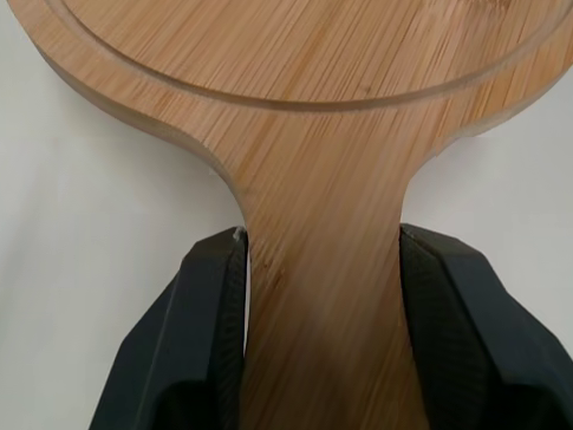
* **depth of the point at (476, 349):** 2.5 in
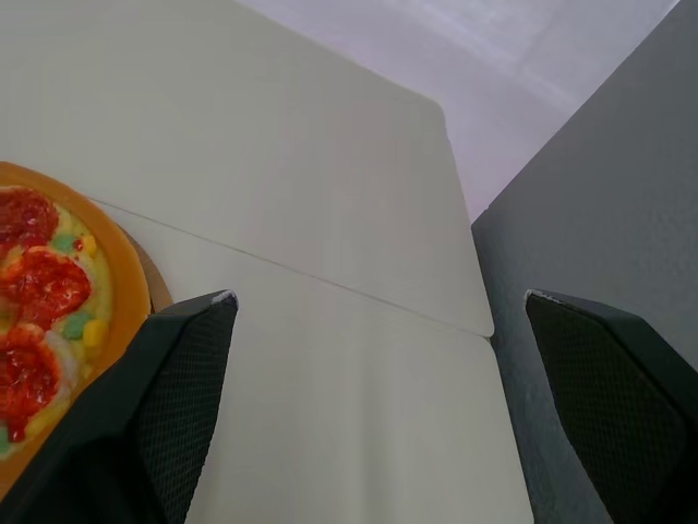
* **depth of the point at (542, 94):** 29.2 in
